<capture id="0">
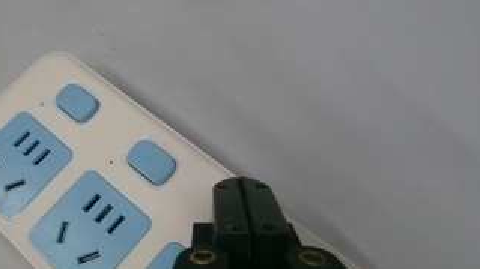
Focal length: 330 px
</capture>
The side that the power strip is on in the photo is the left.
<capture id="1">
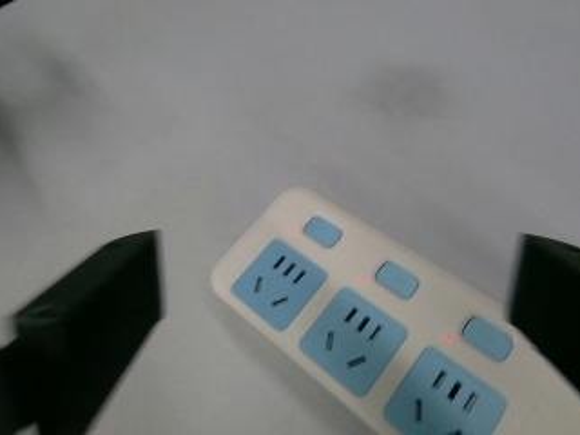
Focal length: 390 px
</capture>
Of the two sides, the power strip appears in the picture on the right.
